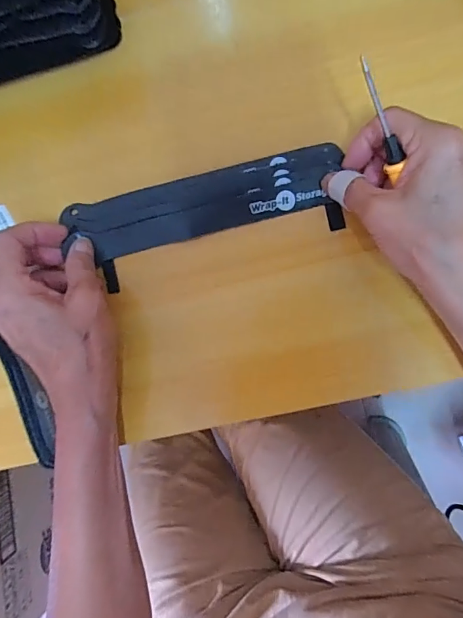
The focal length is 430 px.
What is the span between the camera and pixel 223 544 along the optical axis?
43.5cm

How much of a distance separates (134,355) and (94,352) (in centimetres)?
5.3

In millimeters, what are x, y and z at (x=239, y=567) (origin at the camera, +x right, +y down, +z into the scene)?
(7, 254, 422)

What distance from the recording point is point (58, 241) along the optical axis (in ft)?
0.972

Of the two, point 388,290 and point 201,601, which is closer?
point 388,290

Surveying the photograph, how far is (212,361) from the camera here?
0.307m

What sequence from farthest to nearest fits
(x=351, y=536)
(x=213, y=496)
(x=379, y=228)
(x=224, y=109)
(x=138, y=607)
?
1. (x=213, y=496)
2. (x=351, y=536)
3. (x=224, y=109)
4. (x=138, y=607)
5. (x=379, y=228)

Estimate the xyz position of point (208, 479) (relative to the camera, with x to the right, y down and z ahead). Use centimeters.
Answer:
(-2.5, 18.9, 47.6)

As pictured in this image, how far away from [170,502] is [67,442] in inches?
9.65

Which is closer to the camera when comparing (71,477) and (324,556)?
(71,477)

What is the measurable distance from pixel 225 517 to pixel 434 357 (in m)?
0.288

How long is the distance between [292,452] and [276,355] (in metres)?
0.164

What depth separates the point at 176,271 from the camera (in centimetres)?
30.0

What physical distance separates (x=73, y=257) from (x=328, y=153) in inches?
7.29

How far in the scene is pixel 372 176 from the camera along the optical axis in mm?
277

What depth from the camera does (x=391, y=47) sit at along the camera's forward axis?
0.286 meters

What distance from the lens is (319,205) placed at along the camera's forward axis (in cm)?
29.3

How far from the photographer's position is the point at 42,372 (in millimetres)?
256

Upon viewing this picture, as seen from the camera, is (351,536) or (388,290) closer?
(388,290)

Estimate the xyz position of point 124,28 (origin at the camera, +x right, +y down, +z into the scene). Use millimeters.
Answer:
(-77, -202, 310)

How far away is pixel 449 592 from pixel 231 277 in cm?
29.1

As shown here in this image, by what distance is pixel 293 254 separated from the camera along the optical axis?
0.304 m

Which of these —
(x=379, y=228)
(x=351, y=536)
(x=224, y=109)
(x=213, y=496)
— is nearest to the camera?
(x=379, y=228)
